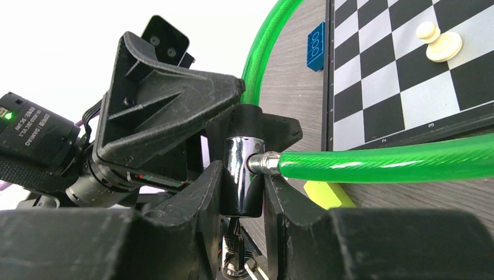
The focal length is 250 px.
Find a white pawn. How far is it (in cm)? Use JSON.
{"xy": [445, 43], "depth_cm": 17.4}
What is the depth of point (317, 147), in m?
0.30
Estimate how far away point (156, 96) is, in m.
0.15
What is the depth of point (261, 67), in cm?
14.4
